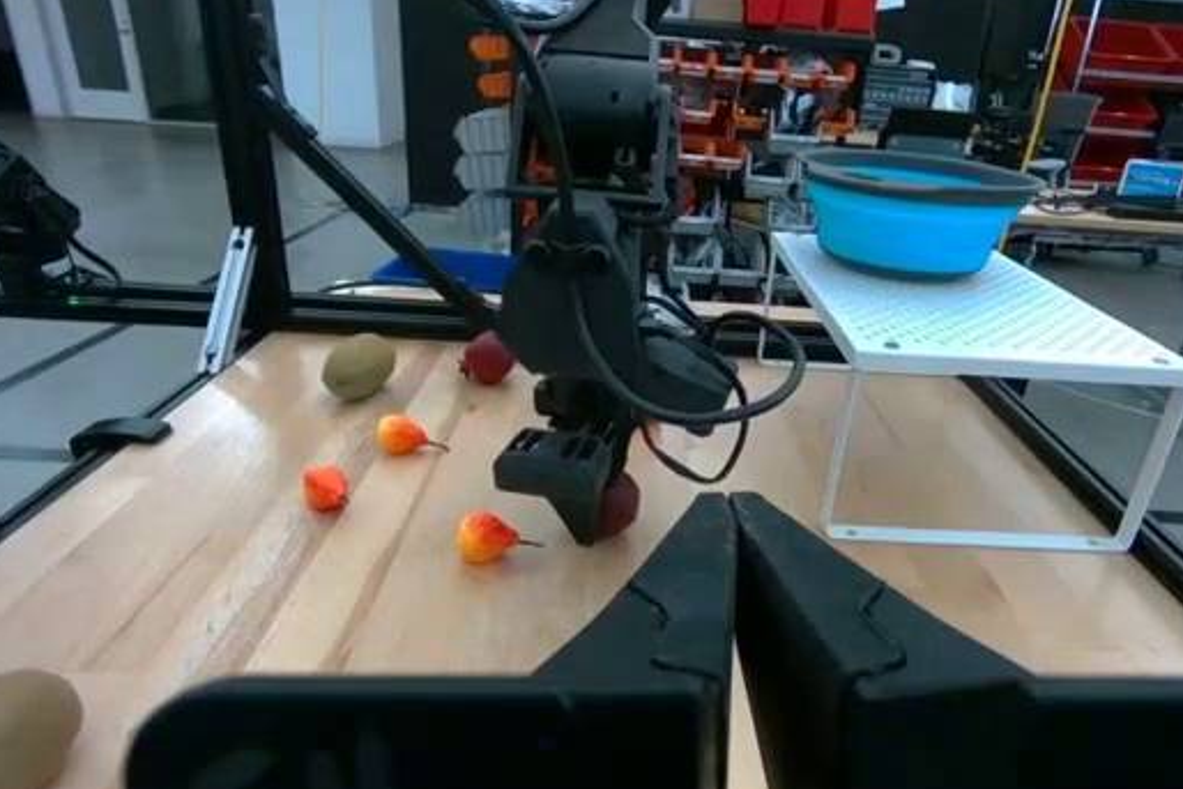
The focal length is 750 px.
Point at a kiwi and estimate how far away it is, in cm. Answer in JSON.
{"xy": [360, 359], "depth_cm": 63.2}
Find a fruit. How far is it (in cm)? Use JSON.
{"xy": [482, 364], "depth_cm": 67.2}
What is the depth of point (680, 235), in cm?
231.6
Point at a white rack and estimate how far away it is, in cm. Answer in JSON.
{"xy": [995, 323], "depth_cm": 50.6}
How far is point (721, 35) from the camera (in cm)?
217.5
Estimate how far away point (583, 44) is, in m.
0.377
